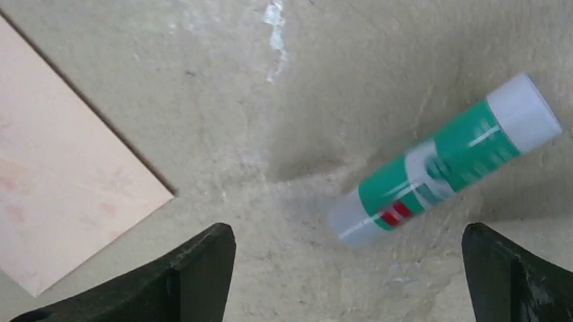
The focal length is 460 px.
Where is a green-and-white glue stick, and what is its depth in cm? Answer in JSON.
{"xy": [509, 123], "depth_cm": 11.9}
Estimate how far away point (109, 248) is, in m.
0.200
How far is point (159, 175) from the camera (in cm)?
17.4
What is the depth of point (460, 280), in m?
0.173
